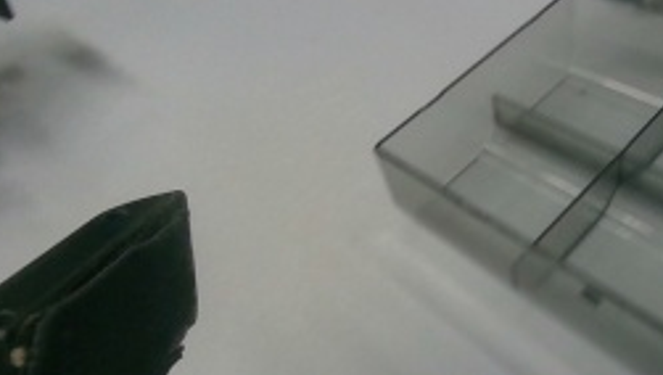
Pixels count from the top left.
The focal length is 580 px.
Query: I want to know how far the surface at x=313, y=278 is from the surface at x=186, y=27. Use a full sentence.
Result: As the crow flies, the surface at x=313, y=278 to the surface at x=186, y=27 is 24.3cm.
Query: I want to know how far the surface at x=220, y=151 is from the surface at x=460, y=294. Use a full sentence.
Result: As the crow flies, the surface at x=220, y=151 to the surface at x=460, y=294 is 15.3cm.
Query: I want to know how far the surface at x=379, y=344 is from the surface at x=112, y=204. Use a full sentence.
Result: As the crow flies, the surface at x=379, y=344 to the surface at x=112, y=204 is 16.5cm.
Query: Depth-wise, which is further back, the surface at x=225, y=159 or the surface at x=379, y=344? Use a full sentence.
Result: Checking the surface at x=225, y=159 against the surface at x=379, y=344, the farther from the camera turns out to be the surface at x=225, y=159.
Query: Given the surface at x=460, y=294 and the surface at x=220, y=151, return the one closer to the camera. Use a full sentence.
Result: Between the surface at x=460, y=294 and the surface at x=220, y=151, the one more in the foreground is the surface at x=460, y=294.
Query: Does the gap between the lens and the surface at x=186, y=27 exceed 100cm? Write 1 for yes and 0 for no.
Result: 0
